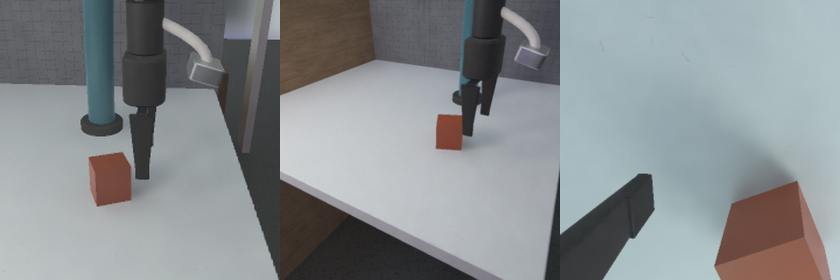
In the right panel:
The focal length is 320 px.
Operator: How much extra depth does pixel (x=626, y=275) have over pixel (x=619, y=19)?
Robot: 5.9 centimeters
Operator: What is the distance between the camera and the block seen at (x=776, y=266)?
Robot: 15.6 centimeters
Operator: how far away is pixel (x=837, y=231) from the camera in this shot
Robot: 20.8 centimeters
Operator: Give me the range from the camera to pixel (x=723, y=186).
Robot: 21.6 centimeters
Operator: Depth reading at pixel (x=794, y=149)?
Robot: 19.7 centimeters
